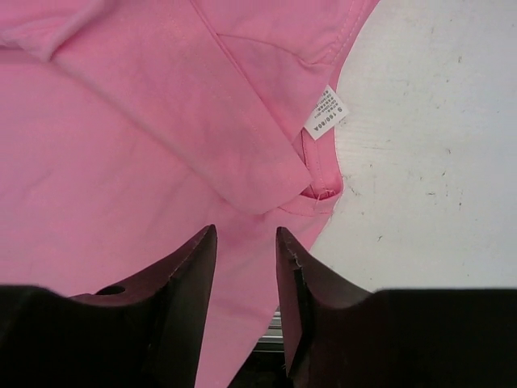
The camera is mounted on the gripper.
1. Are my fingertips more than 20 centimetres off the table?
no
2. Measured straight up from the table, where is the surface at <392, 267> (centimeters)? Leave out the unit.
0.0
